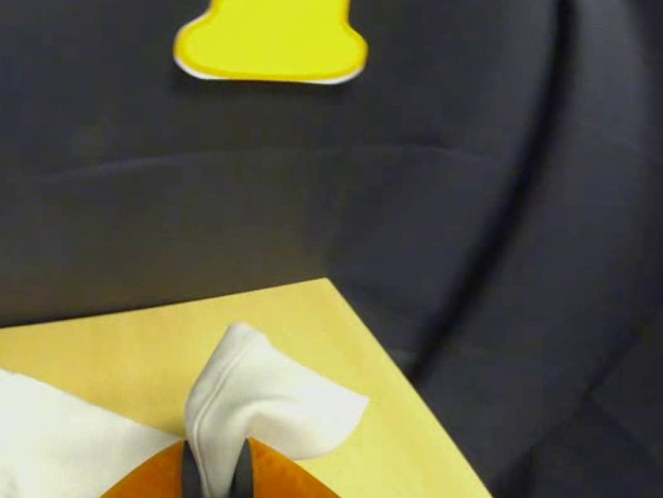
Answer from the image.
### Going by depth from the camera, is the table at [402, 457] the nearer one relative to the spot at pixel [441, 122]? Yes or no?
yes

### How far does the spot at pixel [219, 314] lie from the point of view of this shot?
46.3 centimeters

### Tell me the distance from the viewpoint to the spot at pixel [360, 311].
59.6 centimeters

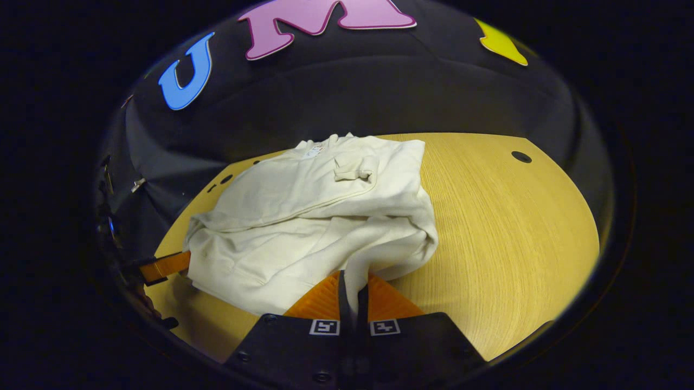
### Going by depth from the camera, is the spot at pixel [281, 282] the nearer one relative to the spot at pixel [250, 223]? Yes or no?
yes

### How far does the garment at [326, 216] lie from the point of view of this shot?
23.8 centimeters

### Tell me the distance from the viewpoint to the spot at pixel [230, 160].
58.7 centimeters

